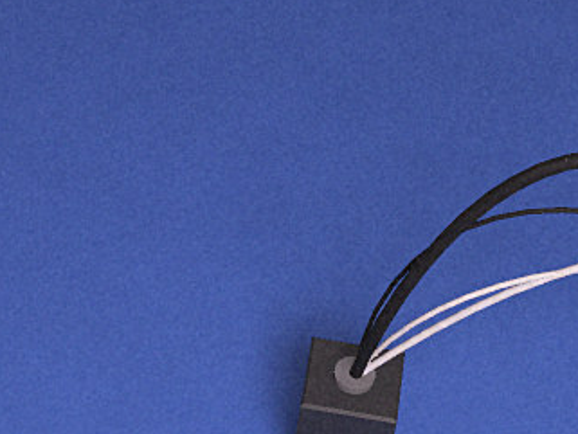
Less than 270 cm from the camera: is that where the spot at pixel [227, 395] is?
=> yes
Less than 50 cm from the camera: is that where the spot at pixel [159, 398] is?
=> no
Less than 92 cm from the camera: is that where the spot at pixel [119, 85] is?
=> no
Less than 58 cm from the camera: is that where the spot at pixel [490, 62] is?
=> no
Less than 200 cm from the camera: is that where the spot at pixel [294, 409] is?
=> yes
